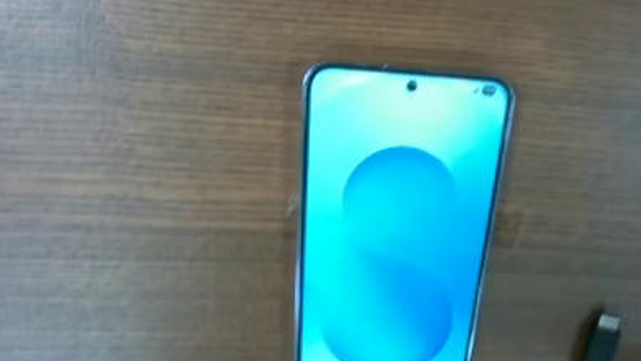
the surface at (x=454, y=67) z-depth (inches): 7.3
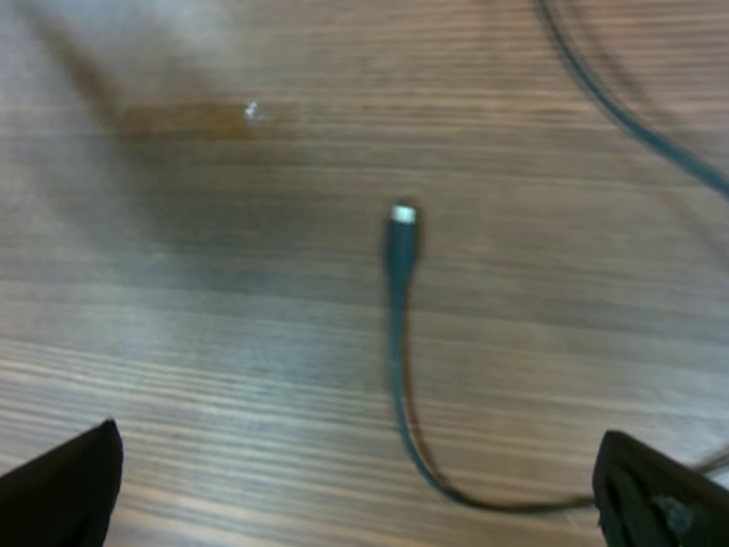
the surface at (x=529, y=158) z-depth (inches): 7.7
